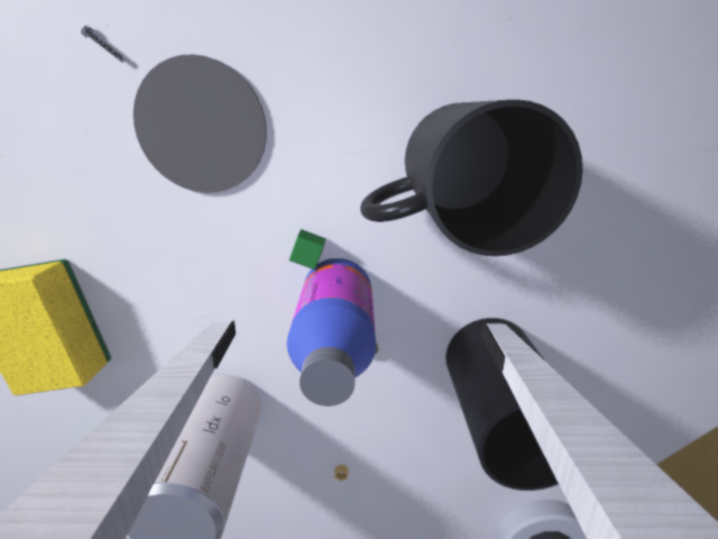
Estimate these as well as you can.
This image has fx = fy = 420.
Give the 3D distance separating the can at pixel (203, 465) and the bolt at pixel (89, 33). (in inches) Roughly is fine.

Around 11 inches.

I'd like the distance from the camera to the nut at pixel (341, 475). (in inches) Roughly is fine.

Around 16 inches.

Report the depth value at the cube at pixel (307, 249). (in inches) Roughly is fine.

Around 12 inches.

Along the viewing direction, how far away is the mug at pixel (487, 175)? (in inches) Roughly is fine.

Around 12 inches.

